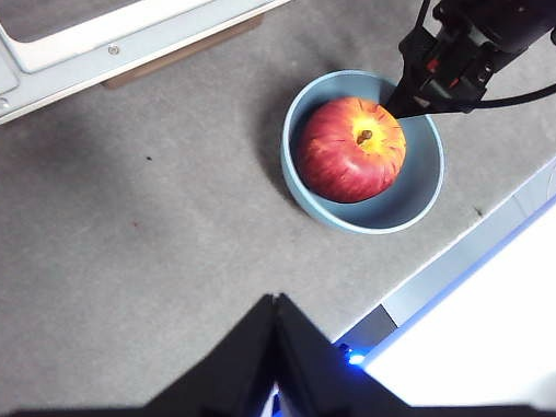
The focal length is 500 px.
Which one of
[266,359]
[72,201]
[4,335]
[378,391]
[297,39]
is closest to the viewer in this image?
[378,391]

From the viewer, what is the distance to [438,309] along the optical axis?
39.3 centimetres

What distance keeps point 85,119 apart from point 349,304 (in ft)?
0.763

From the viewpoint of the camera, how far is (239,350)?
98mm

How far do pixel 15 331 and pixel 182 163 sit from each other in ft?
0.500

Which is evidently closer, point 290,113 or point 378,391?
point 378,391

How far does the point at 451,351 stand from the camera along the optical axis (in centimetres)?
38.6

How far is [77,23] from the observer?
0.366m

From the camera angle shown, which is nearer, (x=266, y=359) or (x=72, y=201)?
(x=266, y=359)

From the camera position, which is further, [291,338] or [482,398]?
[482,398]

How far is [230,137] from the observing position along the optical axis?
37.8 cm

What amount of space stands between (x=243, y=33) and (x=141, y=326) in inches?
9.52

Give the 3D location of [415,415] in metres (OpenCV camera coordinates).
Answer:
(0.015, 0.023, 0.056)

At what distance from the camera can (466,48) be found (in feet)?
1.046

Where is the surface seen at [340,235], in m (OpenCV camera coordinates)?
(0.049, 0.021, 0.383)

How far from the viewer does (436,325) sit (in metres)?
0.389

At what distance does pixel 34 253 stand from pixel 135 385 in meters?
0.106

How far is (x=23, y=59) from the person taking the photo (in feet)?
1.015

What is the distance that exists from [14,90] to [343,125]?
0.207m

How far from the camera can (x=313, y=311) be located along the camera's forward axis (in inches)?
14.24

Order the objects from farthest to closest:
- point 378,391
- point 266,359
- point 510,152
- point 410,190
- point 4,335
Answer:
point 510,152 > point 410,190 > point 4,335 > point 266,359 > point 378,391

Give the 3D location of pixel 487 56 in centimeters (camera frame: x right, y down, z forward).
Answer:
(13.3, -9.7, 31.8)

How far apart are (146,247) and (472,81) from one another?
0.245 meters
